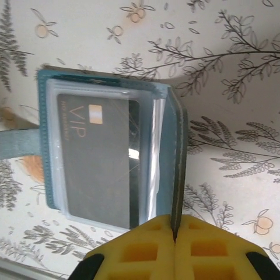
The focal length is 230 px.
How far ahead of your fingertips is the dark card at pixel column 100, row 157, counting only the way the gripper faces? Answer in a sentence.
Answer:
In the pointing direction, the distance still to close between the jaws and the dark card at pixel column 100, row 157 is 5.4 centimetres.
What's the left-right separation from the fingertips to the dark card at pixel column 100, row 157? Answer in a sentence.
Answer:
I need to move sideways to line up with the dark card at pixel column 100, row 157, and the move is 4.5 centimetres to the left.
